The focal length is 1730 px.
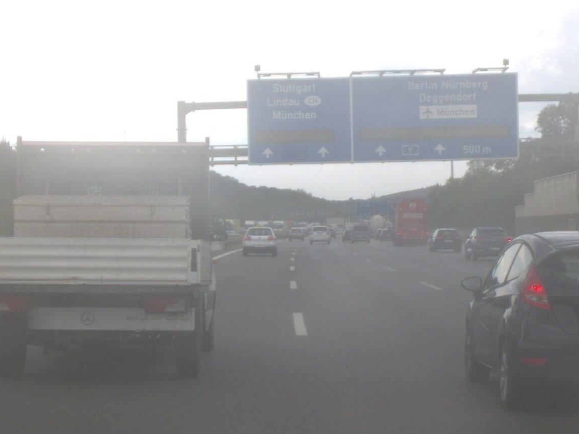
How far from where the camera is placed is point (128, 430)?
12897 mm

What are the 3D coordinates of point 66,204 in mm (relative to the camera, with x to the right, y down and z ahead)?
(-2051, -117, 15930)

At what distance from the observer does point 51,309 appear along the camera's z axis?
15507 mm

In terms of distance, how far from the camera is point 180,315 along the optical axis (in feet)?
46.5

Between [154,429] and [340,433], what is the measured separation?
1.43 meters

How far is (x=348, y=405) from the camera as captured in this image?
14.9 metres

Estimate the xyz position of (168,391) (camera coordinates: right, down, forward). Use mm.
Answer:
(-998, 1438, 14337)

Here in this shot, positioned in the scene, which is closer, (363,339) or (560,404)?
(560,404)

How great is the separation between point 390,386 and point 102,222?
3241mm

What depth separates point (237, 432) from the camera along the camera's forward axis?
12652 mm

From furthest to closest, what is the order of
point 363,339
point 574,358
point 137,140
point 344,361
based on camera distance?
point 363,339
point 344,361
point 137,140
point 574,358

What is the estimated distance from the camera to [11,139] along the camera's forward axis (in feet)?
54.2

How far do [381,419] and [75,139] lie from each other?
4.50 meters

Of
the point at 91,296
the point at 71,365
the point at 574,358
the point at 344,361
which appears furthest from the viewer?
the point at 344,361

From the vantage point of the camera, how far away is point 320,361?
19.2 metres

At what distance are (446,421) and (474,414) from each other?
66cm

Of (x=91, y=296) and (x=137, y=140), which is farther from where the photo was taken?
(x=137, y=140)

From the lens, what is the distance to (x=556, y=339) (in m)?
12.1

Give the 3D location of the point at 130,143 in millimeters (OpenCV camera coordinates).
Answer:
(-1518, -701, 16608)

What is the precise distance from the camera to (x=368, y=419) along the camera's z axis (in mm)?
13926

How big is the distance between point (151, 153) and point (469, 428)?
4.91m

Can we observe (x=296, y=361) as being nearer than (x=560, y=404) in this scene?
No

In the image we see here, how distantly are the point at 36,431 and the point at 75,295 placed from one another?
142 cm
